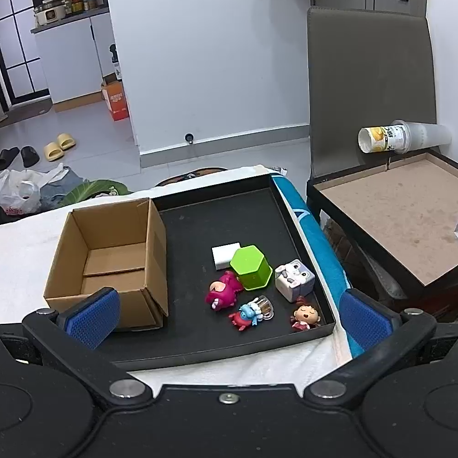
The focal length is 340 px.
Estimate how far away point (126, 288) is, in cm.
53.5
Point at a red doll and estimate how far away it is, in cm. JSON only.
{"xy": [305, 313], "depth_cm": 44.4}
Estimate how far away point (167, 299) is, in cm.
52.4
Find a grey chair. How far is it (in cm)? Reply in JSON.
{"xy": [370, 89], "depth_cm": 77.5}
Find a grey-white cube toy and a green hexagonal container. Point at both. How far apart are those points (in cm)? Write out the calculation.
Grey-white cube toy: pixel (293, 279), depth ≈ 47.7 cm
Green hexagonal container: pixel (251, 268), depth ≈ 48.9 cm
Offset in the image plane ≈ 6.3 cm
Depth offset = 48.9 - 47.7 = 1.2 cm
Straight-line distance = √(offset in the image plane² + depth offset²) = √(6.3² + 1.2²) = 6.4 cm
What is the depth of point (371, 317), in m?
0.102
